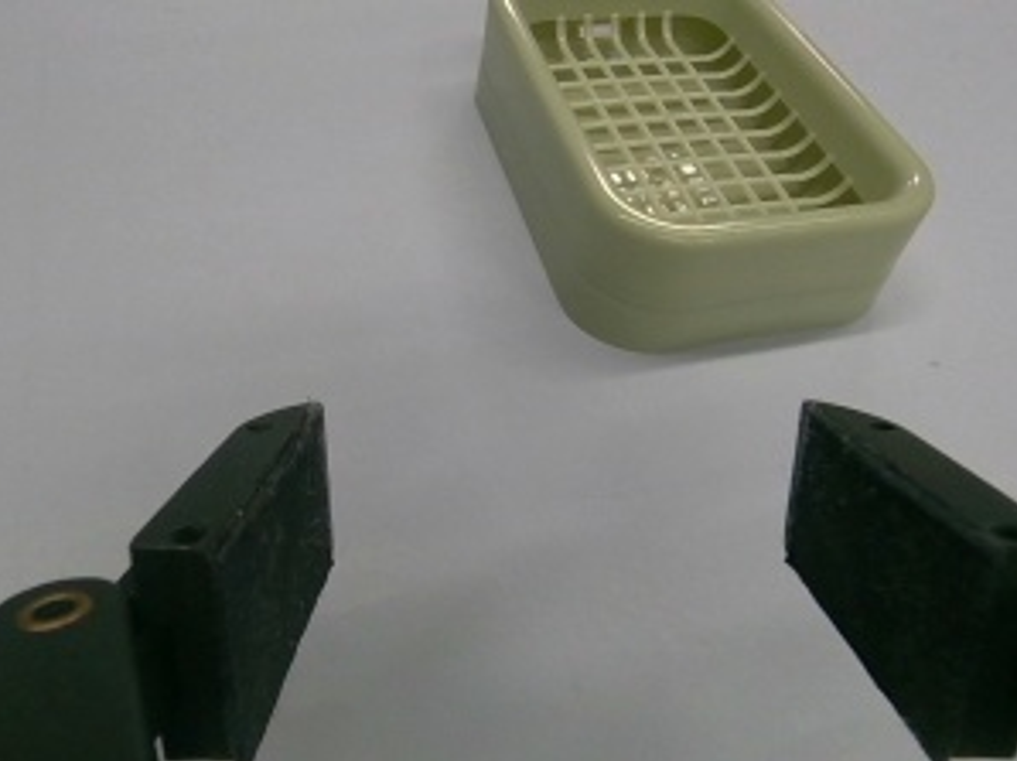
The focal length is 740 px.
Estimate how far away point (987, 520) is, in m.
0.070
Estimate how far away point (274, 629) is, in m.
0.079
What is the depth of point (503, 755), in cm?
12.1
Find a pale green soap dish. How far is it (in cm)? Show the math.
Pixel: (721, 185)
Opposite edges: (510, 175), (929, 175)
Span in the image = 929 - 510 = 419 px
Real span ≈ 10.0 cm
Depth = focal length * real span / span in the image = 740 * 10.0 / 419 = 17.7 cm
